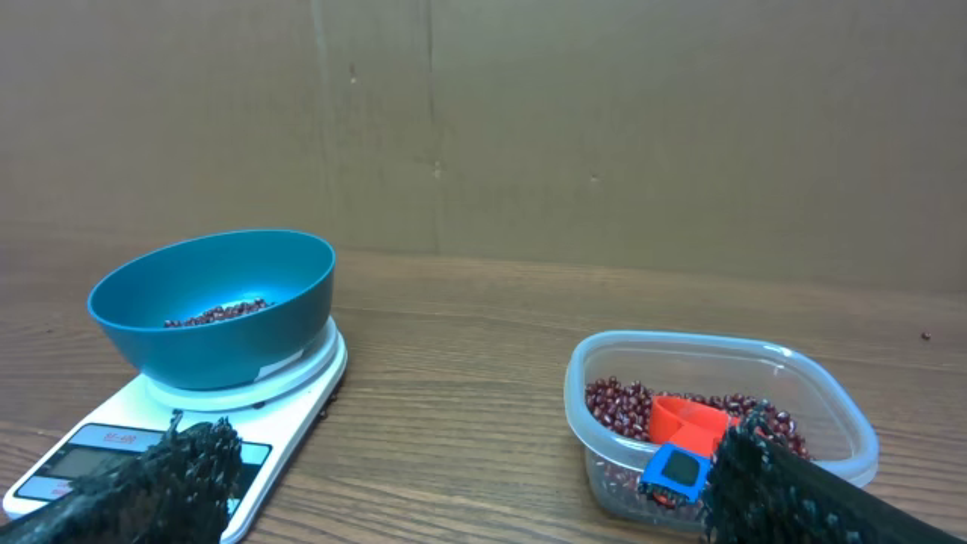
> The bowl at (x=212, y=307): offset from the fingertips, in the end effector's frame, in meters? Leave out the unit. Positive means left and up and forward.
0.239, -0.139, 0.307
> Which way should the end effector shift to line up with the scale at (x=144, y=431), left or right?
left
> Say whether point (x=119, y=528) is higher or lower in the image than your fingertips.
lower
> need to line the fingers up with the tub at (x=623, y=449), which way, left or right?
right
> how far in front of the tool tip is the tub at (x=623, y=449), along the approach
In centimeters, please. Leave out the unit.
11.8
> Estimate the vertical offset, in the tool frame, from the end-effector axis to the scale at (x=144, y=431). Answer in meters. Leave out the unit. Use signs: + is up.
-0.166
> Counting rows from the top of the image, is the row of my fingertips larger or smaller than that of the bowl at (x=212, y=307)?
larger
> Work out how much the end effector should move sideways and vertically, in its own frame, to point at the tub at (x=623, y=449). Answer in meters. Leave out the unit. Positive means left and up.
-0.073, -0.116
